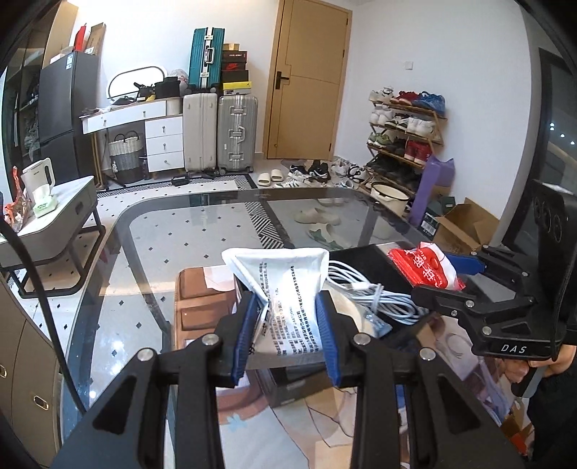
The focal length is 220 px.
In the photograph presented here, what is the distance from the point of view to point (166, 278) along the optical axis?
0.911ft

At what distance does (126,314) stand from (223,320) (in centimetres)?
22.1

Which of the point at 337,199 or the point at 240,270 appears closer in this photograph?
the point at 240,270

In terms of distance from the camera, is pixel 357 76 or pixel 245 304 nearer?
pixel 245 304

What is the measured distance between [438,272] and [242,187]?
65.92 inches

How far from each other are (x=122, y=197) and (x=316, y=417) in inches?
75.72

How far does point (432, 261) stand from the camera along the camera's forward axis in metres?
0.158

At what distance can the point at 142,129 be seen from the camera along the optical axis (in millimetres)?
1459

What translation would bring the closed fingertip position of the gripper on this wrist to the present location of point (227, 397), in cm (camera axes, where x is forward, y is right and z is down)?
(3.0, -5.4, 10.9)

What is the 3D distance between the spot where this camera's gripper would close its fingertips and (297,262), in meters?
0.024

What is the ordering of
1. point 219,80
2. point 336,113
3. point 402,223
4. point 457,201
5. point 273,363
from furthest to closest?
point 336,113 > point 219,80 > point 457,201 > point 402,223 > point 273,363

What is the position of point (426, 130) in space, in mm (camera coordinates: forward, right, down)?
(1193, 978, -772)

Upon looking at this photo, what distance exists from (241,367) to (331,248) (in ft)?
1.081

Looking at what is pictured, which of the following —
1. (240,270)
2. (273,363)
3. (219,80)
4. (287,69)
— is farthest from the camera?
(287,69)

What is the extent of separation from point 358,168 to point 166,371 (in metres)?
2.257

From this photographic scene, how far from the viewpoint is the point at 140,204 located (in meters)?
0.452

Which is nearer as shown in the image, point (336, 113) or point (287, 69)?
point (287, 69)

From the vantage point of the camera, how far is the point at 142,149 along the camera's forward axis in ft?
5.097

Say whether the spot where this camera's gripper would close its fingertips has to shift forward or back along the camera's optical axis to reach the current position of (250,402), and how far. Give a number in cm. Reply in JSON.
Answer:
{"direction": "forward", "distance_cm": 2.9}

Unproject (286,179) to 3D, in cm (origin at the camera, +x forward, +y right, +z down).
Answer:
(184.3, -1.1, -51.5)

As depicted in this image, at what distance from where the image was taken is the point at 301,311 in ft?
0.406

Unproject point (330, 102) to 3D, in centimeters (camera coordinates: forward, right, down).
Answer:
(227.3, 52.5, -166.8)

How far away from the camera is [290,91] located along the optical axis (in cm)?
205.8

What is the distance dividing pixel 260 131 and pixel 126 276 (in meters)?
2.348

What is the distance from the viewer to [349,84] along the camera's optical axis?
2.093 meters

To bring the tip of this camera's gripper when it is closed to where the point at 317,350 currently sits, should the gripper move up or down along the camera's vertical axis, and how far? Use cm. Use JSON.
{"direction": "down", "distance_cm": 2.3}

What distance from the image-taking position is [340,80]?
212.5 centimetres
